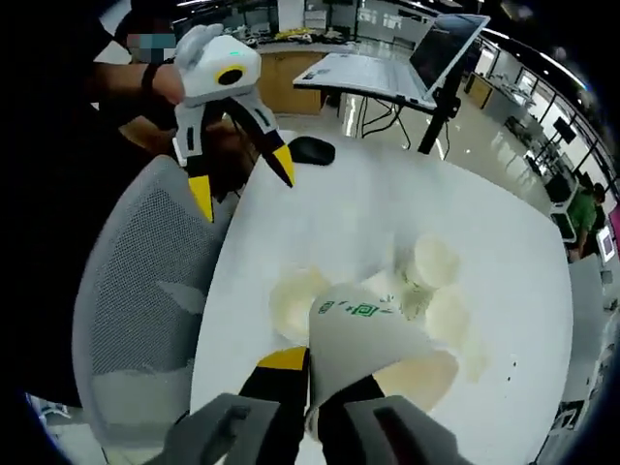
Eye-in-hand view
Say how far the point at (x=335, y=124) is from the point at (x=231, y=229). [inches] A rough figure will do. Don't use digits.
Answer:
seventy-one inches
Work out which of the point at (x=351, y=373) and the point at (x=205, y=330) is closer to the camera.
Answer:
the point at (x=351, y=373)
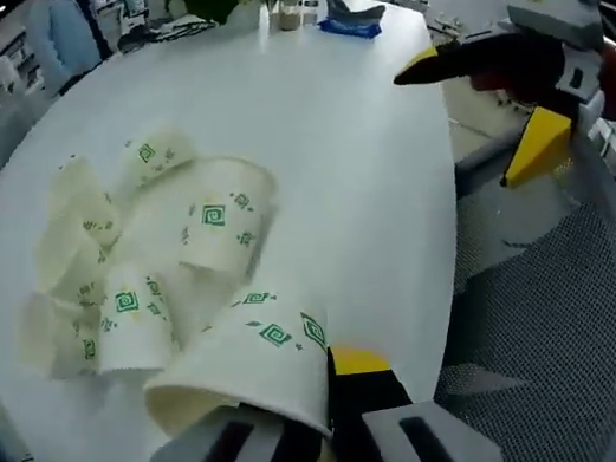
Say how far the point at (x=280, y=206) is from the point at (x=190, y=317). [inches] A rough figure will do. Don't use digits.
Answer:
five inches
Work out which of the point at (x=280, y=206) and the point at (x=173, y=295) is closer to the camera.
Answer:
the point at (x=173, y=295)
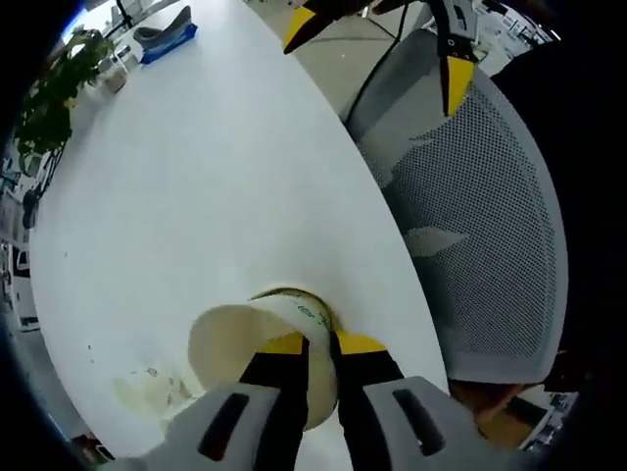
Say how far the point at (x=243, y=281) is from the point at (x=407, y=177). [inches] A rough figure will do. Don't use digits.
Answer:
nine inches
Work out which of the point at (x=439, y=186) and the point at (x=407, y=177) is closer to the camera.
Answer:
the point at (x=439, y=186)
